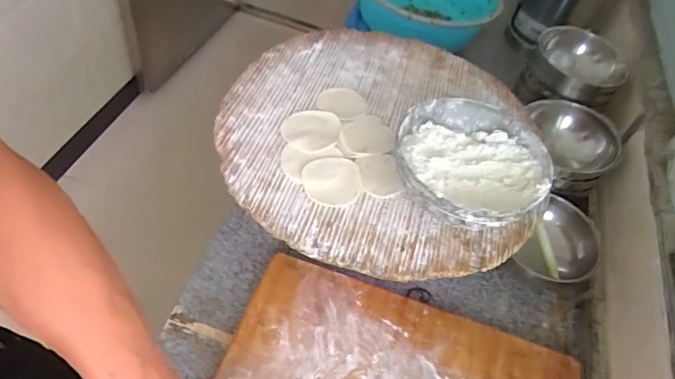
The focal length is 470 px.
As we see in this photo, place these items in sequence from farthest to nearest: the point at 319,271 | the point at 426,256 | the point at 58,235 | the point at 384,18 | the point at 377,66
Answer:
the point at 384,18 > the point at 377,66 > the point at 319,271 > the point at 426,256 > the point at 58,235

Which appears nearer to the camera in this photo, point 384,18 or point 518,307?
point 518,307

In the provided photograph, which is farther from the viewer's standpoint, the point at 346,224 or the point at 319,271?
the point at 319,271

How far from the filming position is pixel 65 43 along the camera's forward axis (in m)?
1.417

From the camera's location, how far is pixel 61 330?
36.4cm

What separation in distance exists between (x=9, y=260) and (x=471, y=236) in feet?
1.403

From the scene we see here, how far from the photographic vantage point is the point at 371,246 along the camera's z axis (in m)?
0.507

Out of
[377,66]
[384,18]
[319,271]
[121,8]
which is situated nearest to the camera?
[319,271]

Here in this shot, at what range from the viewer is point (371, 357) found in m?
0.533

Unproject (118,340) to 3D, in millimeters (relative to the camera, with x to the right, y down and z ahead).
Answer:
(-174, 120, 377)

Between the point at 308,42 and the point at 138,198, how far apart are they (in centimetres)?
152.5

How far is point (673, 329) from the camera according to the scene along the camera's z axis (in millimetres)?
463

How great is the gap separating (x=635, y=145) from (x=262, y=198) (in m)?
0.511

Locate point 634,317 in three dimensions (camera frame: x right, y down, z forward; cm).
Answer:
(34.6, 14.9, 54.9)

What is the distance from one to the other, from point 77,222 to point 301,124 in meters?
0.297

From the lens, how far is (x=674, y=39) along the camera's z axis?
2.315 ft

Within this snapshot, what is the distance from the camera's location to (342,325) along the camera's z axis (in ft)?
1.808

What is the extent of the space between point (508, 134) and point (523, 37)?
0.532 meters

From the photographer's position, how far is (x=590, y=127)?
67.3 centimetres

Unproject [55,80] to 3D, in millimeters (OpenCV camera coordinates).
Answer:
(-836, -325, 1412)

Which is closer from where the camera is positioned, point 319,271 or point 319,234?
point 319,234

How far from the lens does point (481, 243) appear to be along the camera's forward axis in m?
0.531

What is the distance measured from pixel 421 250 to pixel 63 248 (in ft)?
1.098
